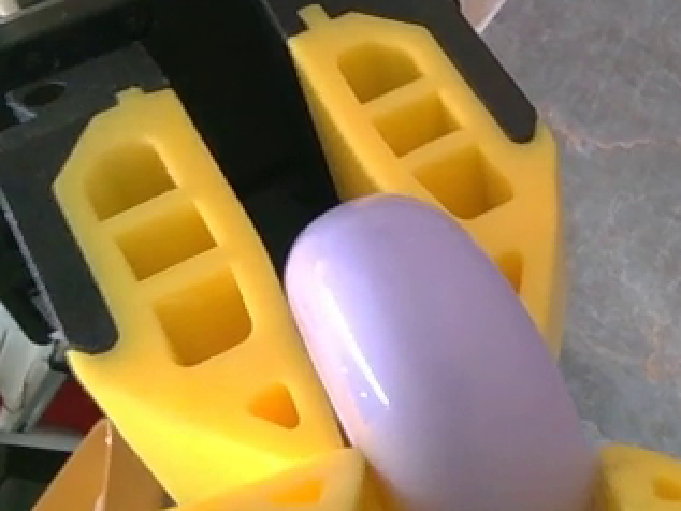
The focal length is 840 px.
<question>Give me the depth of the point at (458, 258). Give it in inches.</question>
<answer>Looks like 3.5 in.</answer>
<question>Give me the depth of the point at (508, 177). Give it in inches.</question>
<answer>Looks like 4.4 in.</answer>
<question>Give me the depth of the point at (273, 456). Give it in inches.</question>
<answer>Looks like 3.8 in.</answer>
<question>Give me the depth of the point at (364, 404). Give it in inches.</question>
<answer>Looks like 3.4 in.</answer>
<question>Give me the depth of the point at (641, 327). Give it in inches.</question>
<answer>Looks like 16.5 in.</answer>
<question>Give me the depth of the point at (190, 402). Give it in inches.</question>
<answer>Looks like 4.0 in.</answer>
